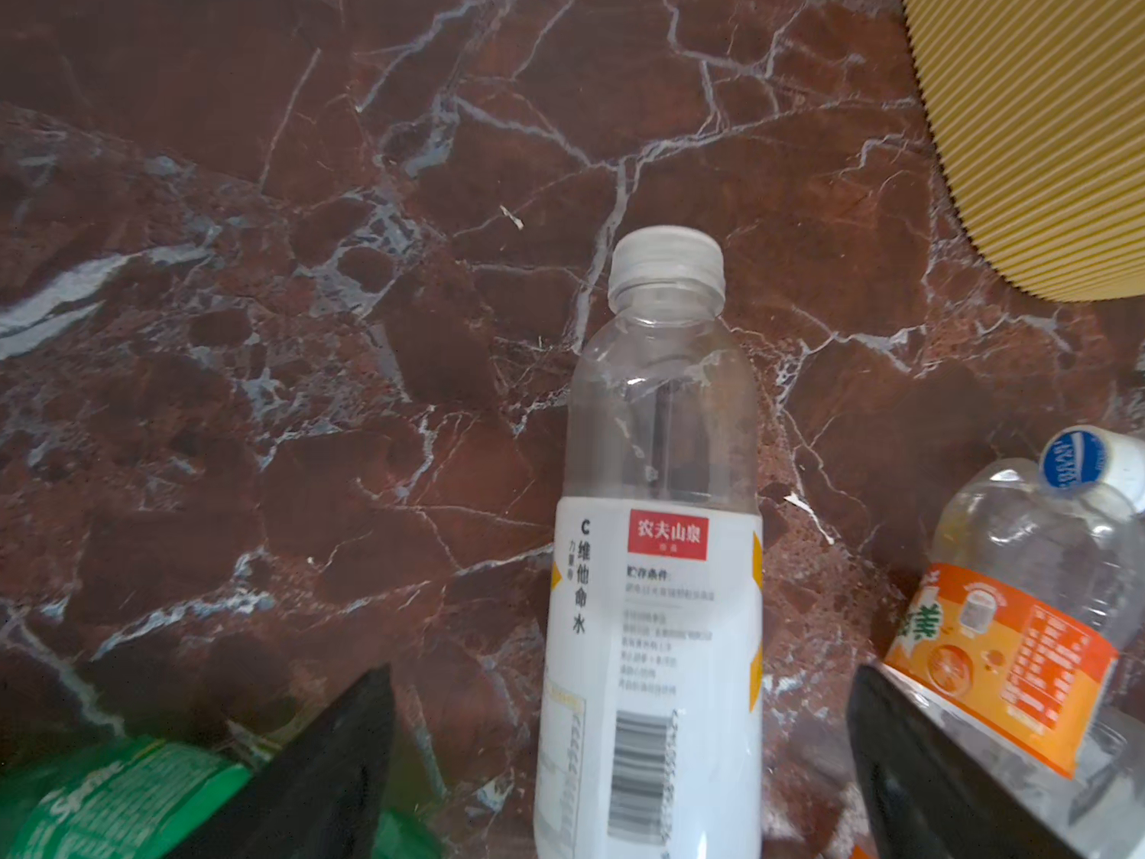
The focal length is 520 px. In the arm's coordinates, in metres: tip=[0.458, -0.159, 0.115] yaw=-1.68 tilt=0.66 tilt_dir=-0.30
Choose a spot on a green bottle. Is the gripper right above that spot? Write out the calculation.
Green bottle: at (100, 808)
Where the gripper would land: (591, 643)
Error right in the image ≈ -0.127 m
Error up in the image ≈ -0.038 m
Image right, in the arm's axes = (cos(yaw), sin(yaw)) = (cos(-1.68), sin(-1.68)) = (-0.109, -0.994)
Image up, in the arm's axes = (-sin(yaw), cos(yaw)) = (0.994, -0.109)
Move = error right * image right + error up * image up = -0.127 * (-0.109, -0.994) + (-0.038) * (0.994, -0.109) = (-0.024, 0.130) m
Target = tip + move = (0.458, -0.159) + (-0.024, 0.130) = (0.434, -0.029) m
Length of the move = sqrt((-0.024)^2 + 0.130^2) = 0.132 m
Lined up (within 0.02 m)? 0.132 >= 0.02, so no
